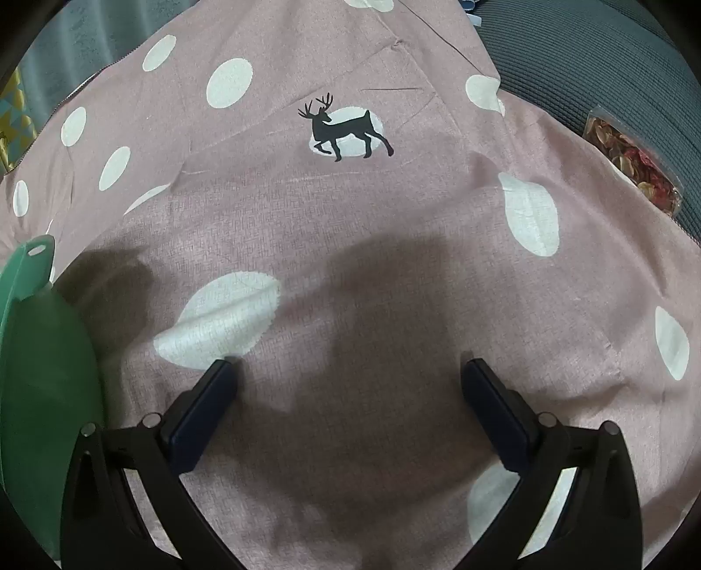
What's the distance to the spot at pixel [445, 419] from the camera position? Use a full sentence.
Relative to the camera, the spot at pixel [445, 419] sits at a depth of 103mm.
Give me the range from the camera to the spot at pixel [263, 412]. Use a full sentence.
Relative to the camera, the spot at pixel [263, 412] sits at a depth of 104mm.
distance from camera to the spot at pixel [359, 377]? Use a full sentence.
In this image, the depth of the spot at pixel [359, 377] is roughly 109mm.
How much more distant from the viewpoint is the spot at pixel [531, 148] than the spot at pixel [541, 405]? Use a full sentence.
Relative to the spot at pixel [541, 405], the spot at pixel [531, 148] is further back by 93mm.
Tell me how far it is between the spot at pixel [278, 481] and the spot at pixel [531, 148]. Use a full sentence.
The segment joining the spot at pixel [278, 481] and the spot at pixel [531, 148] has a length of 311mm.
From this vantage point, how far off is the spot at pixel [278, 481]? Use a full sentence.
The spot at pixel [278, 481] lies at roughly 89mm from the camera.
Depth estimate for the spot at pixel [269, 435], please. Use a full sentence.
The estimated depth of the spot at pixel [269, 435] from the camera is 99mm.
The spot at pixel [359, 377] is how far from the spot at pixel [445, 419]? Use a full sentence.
The vector from the spot at pixel [445, 419] to the spot at pixel [359, 377] has a length of 43mm.
